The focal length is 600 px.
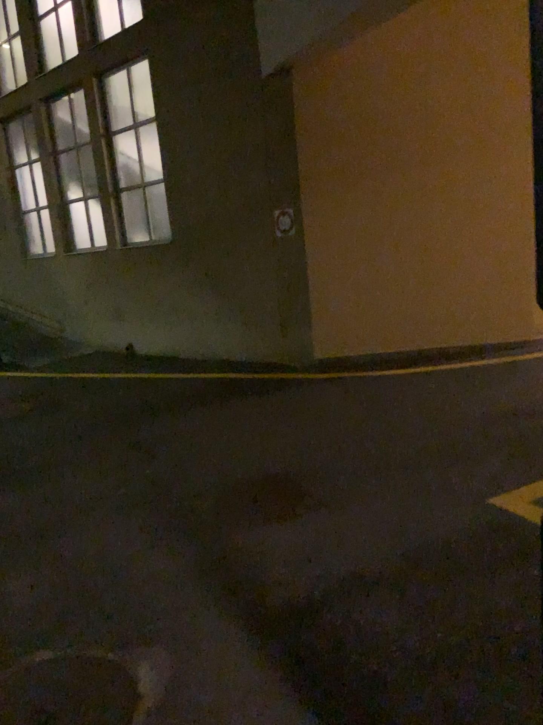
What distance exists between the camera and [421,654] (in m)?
2.20

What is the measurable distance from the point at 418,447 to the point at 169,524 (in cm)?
194

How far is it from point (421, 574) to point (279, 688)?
93 centimetres

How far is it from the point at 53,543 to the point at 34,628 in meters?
0.90

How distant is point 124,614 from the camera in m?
2.64

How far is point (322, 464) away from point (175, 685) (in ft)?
7.68

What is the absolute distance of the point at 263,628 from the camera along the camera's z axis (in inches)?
96.5

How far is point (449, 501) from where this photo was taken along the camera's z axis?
348 centimetres

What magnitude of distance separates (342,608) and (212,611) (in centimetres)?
56

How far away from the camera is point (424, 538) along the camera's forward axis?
3074 millimetres

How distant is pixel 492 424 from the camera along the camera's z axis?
4.77 metres

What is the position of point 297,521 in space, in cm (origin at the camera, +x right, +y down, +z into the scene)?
(15, 95, 343)

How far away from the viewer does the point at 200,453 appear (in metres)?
4.90

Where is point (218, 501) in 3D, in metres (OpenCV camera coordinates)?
(-0.34, 0.94, 3.84)

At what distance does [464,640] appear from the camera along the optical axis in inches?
88.8

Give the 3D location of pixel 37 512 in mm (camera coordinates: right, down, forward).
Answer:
(-1561, 1055, 4012)

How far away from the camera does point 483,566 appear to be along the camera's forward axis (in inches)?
108
